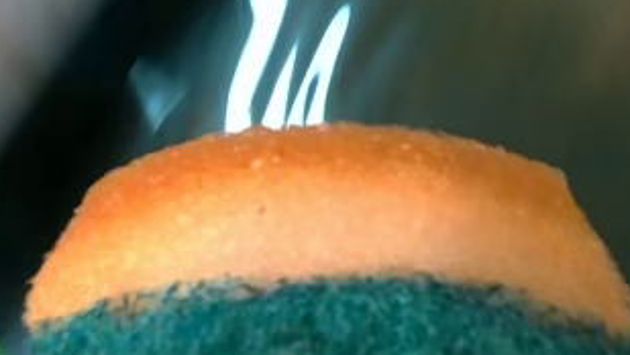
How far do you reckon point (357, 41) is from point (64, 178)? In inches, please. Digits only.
3.4
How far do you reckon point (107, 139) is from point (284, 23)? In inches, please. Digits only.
2.2
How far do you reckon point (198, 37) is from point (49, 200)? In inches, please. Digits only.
2.3
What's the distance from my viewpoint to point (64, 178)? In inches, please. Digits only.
7.0
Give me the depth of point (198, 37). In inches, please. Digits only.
7.0
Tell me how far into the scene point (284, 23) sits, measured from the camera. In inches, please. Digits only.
6.9
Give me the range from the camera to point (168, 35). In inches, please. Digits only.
7.0
